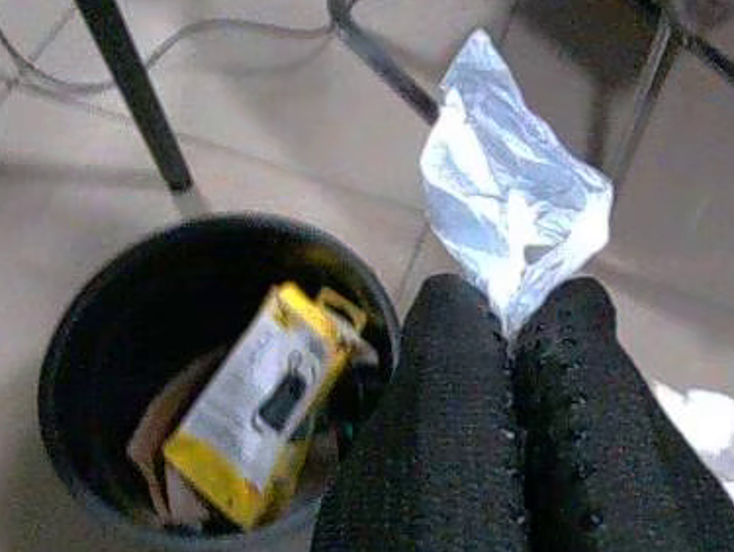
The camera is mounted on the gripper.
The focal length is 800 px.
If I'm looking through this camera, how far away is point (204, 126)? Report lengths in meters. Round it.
0.93 meters.
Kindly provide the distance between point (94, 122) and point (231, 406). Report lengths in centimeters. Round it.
46 centimeters.
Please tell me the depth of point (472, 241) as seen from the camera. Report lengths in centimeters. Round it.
9 centimeters.
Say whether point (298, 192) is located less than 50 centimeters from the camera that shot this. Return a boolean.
False
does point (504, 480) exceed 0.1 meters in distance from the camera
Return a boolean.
False
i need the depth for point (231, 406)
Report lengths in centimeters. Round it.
65 centimeters.
